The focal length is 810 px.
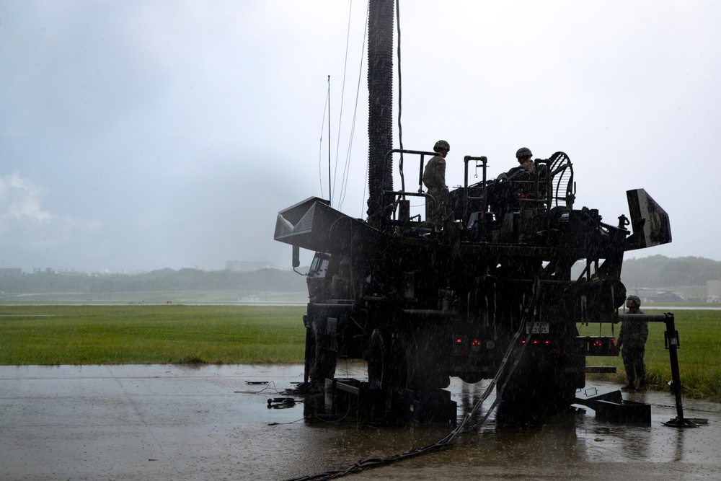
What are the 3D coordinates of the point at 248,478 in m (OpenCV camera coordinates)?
(-0.89, 1.90, 6.49)

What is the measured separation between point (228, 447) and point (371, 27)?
10392 millimetres

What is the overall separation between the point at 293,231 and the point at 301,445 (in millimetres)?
2908

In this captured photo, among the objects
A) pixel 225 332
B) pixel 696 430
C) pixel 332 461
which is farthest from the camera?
pixel 225 332

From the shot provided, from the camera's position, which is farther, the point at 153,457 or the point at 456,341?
the point at 456,341

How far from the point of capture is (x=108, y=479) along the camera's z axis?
21.0ft

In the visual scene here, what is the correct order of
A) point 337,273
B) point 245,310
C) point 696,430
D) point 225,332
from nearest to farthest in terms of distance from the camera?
point 696,430 → point 337,273 → point 225,332 → point 245,310

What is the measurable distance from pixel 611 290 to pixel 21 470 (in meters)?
6.80

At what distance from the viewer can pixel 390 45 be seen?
15.9 m

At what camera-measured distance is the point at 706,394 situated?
12562mm

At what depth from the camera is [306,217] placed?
31.4 feet

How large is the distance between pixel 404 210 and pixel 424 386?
2540 millimetres

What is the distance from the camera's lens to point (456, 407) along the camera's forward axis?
984 centimetres

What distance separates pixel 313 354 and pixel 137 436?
17.3 ft

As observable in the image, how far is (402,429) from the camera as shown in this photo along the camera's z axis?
30.9 feet

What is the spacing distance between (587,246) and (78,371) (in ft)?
35.9

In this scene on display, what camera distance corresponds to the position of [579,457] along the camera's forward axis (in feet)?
24.8

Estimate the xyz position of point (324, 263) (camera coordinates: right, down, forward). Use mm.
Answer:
(-614, 389, 13727)

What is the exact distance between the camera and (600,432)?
923cm

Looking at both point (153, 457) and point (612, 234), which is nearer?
point (153, 457)

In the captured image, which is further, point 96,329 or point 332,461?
point 96,329

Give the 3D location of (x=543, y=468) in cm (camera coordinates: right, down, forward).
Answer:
(158, 197, 702)

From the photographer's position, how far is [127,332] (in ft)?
110
